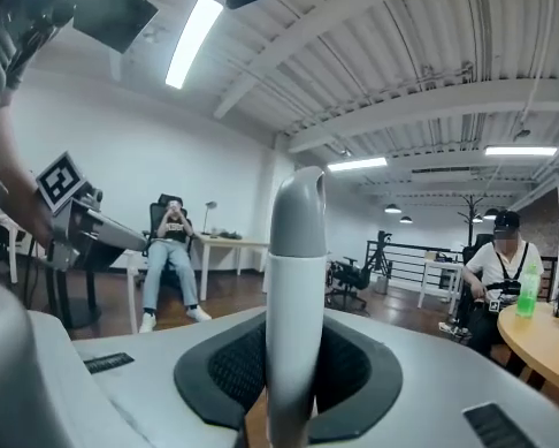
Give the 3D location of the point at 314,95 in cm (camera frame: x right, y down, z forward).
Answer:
(52.4, -203.2, 229.4)

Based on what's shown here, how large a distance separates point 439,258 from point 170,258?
13.672ft

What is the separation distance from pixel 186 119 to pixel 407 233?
696.2 cm

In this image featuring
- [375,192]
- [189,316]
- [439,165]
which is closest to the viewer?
[189,316]

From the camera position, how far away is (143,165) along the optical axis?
2289mm

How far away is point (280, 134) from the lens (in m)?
3.537

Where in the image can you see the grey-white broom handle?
[297,270]

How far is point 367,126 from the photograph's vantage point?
2289mm

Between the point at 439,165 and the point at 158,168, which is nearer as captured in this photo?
the point at 158,168

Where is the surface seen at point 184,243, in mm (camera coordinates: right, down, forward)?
(-1299, 275, 2247)

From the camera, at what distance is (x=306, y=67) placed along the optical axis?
1781mm

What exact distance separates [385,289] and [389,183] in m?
3.881

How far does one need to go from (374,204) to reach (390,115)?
529.8 centimetres

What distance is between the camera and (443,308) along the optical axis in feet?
6.948

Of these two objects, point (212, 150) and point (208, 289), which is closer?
point (208, 289)

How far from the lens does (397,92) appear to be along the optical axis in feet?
5.836

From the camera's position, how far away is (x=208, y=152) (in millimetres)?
2897

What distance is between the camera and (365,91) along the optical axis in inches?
77.13
